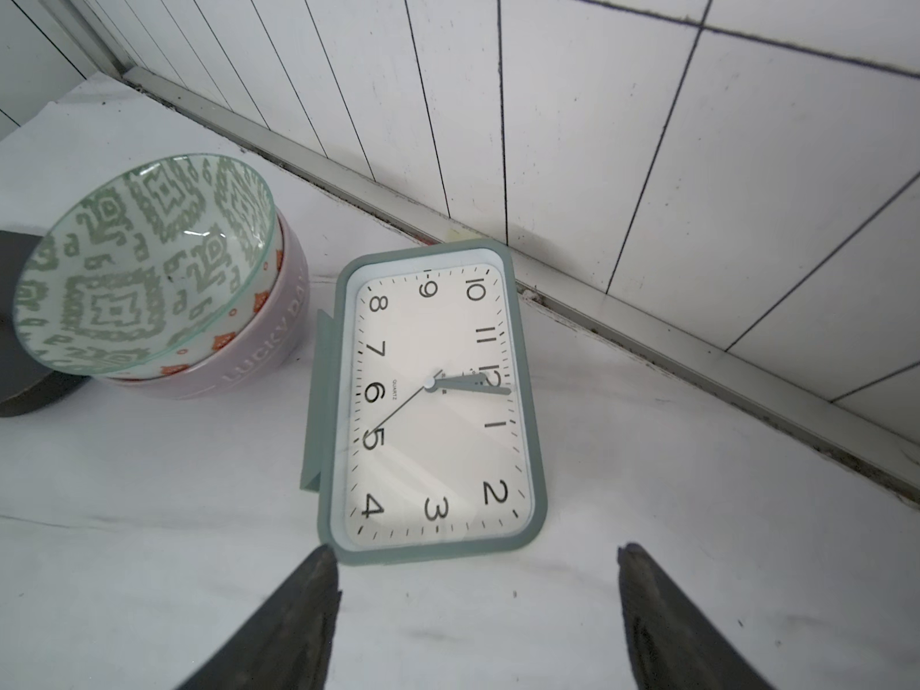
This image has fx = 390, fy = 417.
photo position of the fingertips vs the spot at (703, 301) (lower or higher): lower
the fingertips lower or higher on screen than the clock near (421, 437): lower
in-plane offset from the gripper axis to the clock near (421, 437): left 2.9 cm, then down 2.9 cm
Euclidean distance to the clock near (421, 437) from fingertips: 9.0 cm
